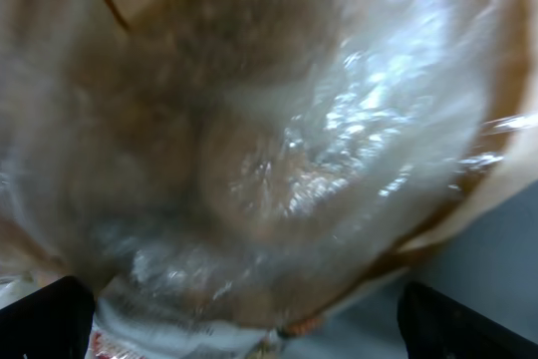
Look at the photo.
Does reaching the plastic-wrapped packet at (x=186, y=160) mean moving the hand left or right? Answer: Left, judging by the image.
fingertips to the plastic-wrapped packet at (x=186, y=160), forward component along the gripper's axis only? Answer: The plastic-wrapped packet at (x=186, y=160): 1.8 centimeters.
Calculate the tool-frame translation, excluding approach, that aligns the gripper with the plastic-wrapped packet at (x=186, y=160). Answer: Go 1.6 centimeters to the left and 3.5 centimeters up.
